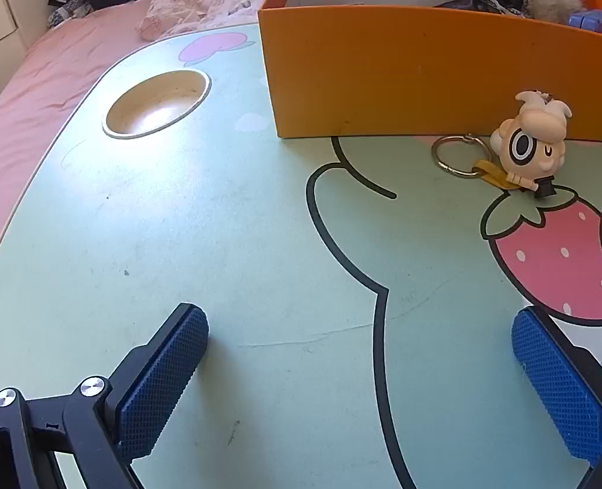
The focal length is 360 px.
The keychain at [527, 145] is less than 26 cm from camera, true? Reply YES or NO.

YES.

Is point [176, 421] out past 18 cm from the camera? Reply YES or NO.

NO.

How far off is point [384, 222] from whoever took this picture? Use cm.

It's 14.0 cm away.

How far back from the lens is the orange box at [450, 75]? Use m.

Depth: 0.134 m.

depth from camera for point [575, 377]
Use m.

Maybe 0.062 m.

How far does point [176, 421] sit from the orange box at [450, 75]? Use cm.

I get 17.1 cm.

